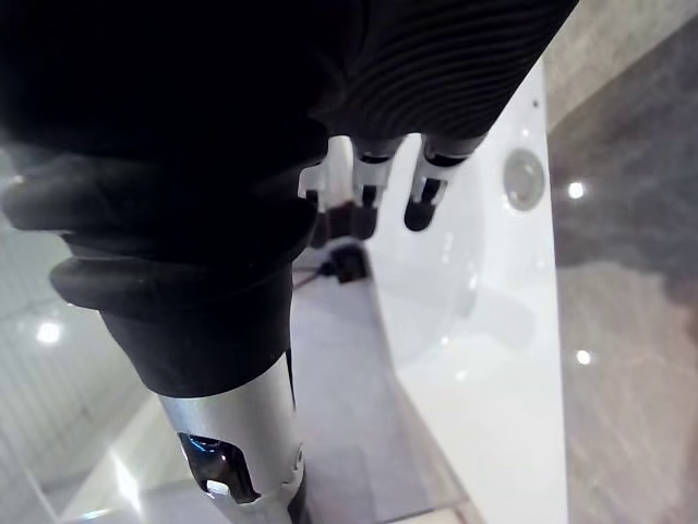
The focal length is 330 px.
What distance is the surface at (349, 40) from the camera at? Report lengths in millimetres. 57
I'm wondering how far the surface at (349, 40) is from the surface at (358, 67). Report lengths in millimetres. 12
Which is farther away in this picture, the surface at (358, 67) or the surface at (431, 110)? surface at (431, 110)
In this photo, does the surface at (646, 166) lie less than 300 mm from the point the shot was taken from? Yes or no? Yes.
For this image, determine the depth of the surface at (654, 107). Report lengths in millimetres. 172
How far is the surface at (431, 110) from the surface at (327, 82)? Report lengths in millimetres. 43
